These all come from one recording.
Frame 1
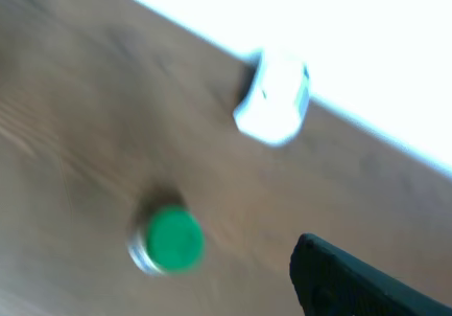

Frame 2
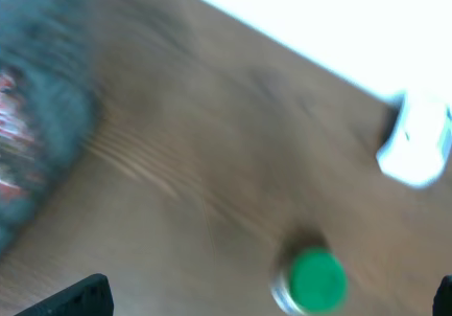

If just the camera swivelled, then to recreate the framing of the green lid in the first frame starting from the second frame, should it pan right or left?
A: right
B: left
A
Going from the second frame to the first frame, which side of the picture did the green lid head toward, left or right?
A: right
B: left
B
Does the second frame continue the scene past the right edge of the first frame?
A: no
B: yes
A
